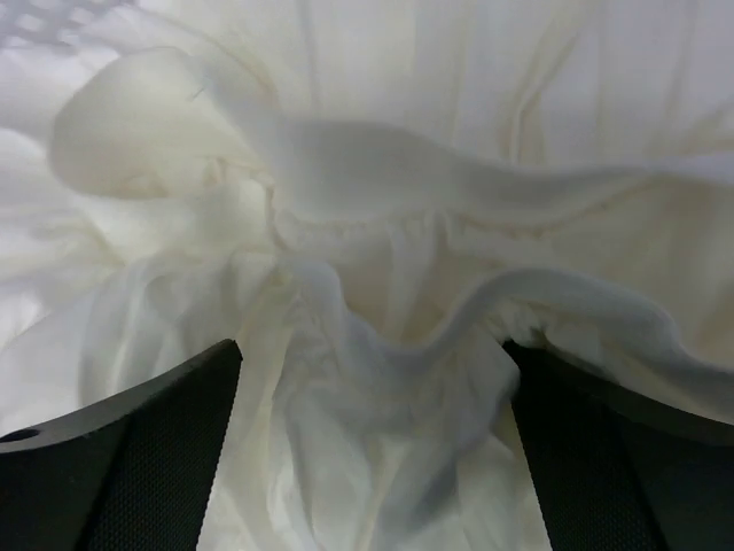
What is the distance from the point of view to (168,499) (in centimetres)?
9.7

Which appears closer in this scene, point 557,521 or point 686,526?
point 686,526

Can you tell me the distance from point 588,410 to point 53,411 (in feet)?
0.524

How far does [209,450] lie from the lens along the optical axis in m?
0.118

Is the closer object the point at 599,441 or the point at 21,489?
the point at 21,489

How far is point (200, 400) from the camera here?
0.116 metres

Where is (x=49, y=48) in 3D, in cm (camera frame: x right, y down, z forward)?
(-12.2, -8.7, 16.7)

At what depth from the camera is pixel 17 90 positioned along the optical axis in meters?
0.167

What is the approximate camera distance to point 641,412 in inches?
3.17

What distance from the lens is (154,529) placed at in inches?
3.58

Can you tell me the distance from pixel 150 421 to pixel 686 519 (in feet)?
0.308

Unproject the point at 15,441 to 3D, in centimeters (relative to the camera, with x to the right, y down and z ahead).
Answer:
(-5.6, 2.5, 6.9)

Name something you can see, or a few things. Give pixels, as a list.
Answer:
- skirt (379, 188)

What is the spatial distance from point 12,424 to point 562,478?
171 mm

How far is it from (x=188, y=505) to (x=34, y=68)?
0.553 ft

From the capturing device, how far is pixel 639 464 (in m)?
0.074

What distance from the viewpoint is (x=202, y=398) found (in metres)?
0.118
